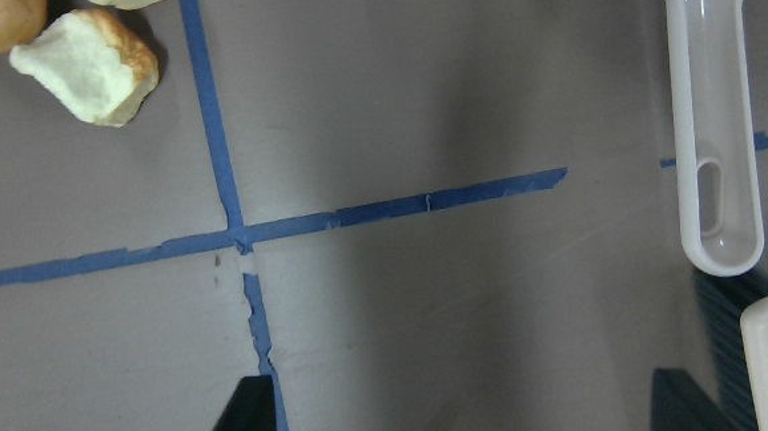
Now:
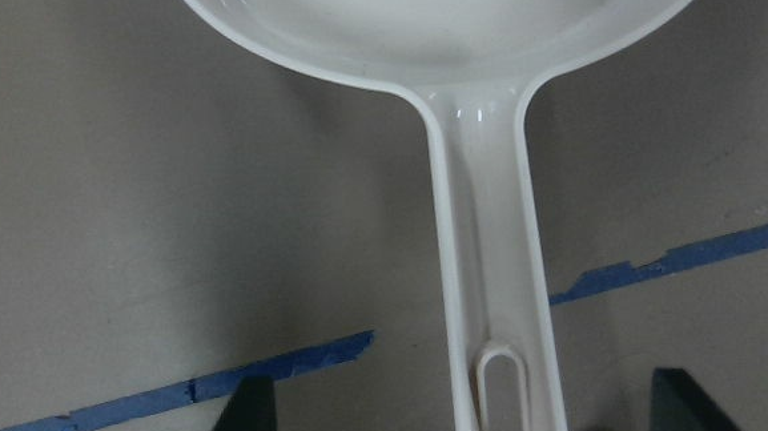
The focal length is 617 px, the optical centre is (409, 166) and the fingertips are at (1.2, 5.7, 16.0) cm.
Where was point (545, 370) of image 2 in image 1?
[745, 173]
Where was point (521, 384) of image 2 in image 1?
[721, 184]
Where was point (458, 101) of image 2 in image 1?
out of view
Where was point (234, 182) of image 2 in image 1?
[474, 46]
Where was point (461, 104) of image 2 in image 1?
out of view
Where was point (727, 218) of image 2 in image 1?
out of view
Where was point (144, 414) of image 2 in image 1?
[389, 216]
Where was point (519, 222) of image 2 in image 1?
[734, 76]
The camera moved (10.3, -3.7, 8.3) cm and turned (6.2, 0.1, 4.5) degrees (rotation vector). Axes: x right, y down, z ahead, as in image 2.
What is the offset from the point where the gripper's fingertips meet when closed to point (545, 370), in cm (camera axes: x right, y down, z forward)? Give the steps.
Same point in image 1: (745, 173)
Lens distortion: small
Without the rotation = (745, 173) rotated by (-6.2, -0.1, -4.5) degrees = (747, 213)
Disparity in x = 747 − 545 = 202 px
Pixels from centre = 747 − 409 = 338 px
Depth = (focal length × move right − pixels from centre × move ahead) / disparity = (617 × 10.3 − 338 × 8.3) / 202 = (6355.1 − 2805.4) / 202 = 3549.7 / 202 = 17.6 cm
Right of the camera = (x − centre x) × depth / focal length = (545 − 409) × 17.6 / 617 = 3.9 cm
Down from the camera = (y − centre y) × depth / focal length = (370 − 166) × 17.6 / 617 = 5.8 cm
Offset = (right, down, depth) − fingertips = (3.9, 5.8, 17.6) − (1.2, 5.7, 16.0) = (2.7, 0.1, 1.6) cm
Between the fingers? no
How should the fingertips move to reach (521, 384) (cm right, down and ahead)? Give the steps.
Same point in image 1: (721, 184)
Lens distortion: small
Without the rotation = (721, 184) rotated by (-6.2, -0.1, -4.5) degrees = (725, 226)
Disparity in x = 725 − 521 = 204 px
Pixels from centre = 725 − 409 = 316 px
Depth = (focal length × move right − pixels from centre × move ahead) / disparity = (617 × 10.3 − 316 × 8.3) / 204 = (6355.1 − 2622.8) / 204 = 3732.3 / 204 = 18.3 cm
Right of the camera = (x − centre x) × depth / focal length = (521 − 409) × 18.3 / 617 = 3.3 cm
Down from the camera = (y − centre y) × depth / focal length = (384 − 166) × 18.3 / 617 = 6.5 cm
Offset = (right, down, depth) − fingertips = (3.3, 6.5, 18.3) − (1.2, 5.7, 16.0) = (2.1, 0.8, 2.3) cm
Between the fingers? no
